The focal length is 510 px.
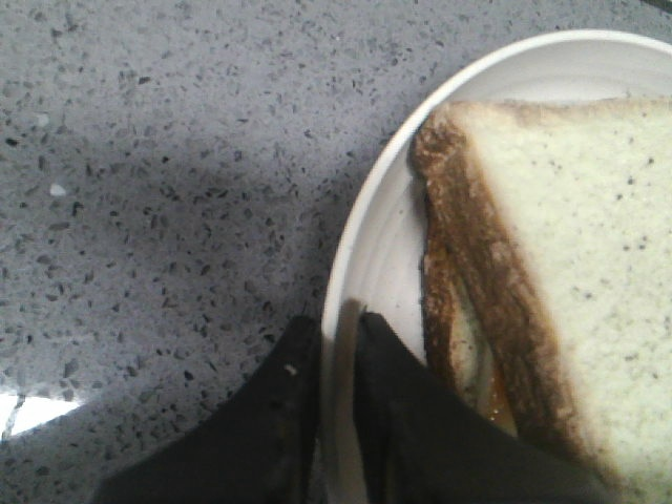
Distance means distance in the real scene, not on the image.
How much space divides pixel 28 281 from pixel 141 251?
2.4cm

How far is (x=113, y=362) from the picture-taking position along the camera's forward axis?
0.121 metres

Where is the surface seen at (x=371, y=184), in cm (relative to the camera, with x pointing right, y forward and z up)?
(0.8, 12.2, 1.1)

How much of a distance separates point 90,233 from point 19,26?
0.053 m

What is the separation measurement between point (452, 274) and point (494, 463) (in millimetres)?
72

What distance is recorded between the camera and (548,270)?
11.2cm

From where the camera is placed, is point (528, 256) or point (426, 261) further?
point (426, 261)

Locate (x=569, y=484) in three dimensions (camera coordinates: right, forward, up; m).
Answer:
(0.028, 0.062, -0.031)

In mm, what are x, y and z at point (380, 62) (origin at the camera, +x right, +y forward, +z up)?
(13, 158, 51)

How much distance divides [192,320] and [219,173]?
0.126 ft

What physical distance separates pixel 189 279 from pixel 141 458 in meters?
0.042

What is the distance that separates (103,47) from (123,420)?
91mm

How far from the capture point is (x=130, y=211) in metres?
0.127

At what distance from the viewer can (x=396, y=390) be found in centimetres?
8.3

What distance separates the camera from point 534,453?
6.8 cm

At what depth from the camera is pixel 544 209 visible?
119mm

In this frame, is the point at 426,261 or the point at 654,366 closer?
the point at 654,366

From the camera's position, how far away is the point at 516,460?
0.066m

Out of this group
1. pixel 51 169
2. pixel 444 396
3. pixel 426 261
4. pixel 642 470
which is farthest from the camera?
pixel 426 261

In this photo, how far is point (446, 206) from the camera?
0.128 meters

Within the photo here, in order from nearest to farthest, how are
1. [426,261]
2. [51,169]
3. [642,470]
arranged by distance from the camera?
[642,470] < [51,169] < [426,261]

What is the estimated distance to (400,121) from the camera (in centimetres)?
15.7
